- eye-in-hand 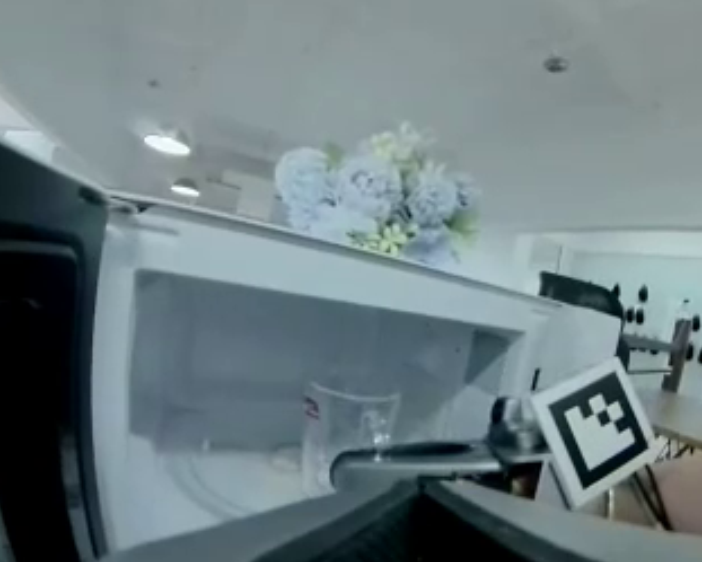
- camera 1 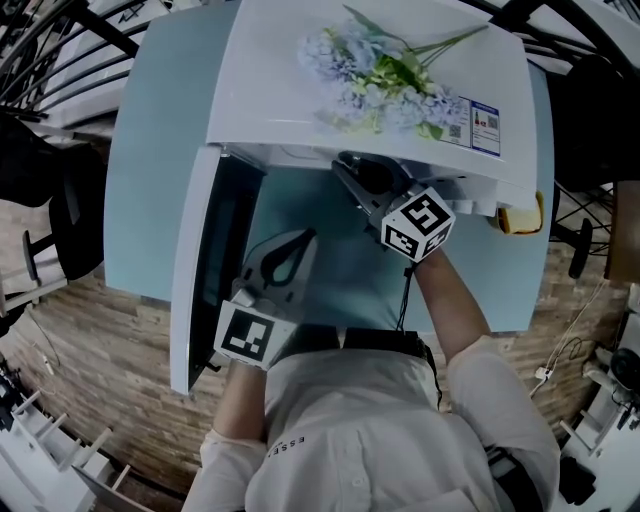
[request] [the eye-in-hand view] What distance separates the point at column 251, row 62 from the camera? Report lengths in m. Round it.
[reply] 3.7 m
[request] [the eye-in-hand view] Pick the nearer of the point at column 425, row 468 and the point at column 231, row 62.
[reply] the point at column 425, row 468
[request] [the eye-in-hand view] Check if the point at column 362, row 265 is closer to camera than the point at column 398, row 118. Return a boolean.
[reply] true
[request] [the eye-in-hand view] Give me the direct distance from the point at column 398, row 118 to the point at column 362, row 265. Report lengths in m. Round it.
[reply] 4.8 m
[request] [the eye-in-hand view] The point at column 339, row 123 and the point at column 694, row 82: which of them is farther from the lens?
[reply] the point at column 339, row 123
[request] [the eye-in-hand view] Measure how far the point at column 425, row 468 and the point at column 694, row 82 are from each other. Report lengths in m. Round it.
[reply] 4.3 m
